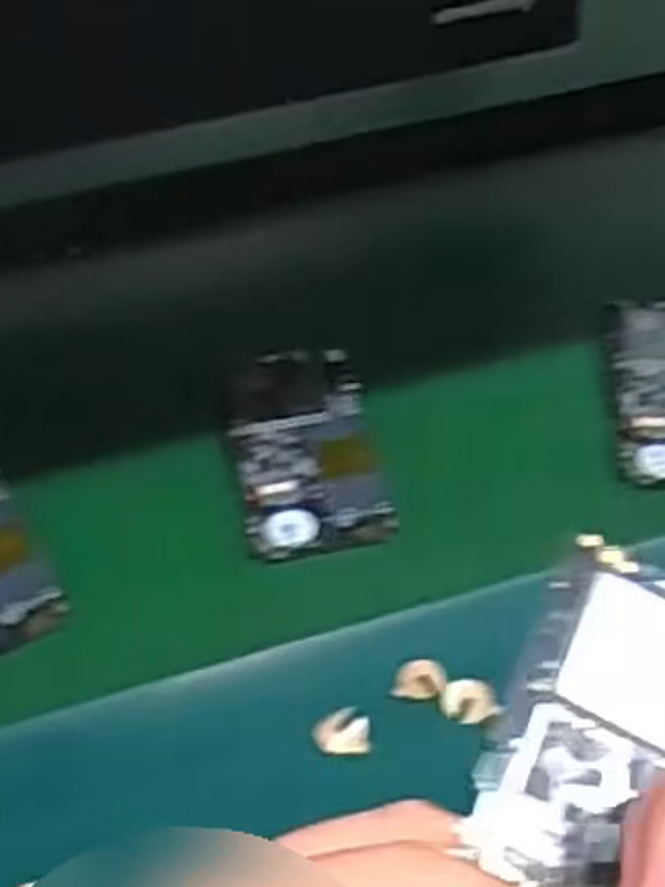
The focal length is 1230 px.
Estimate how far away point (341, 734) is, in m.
0.456
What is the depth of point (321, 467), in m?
0.559
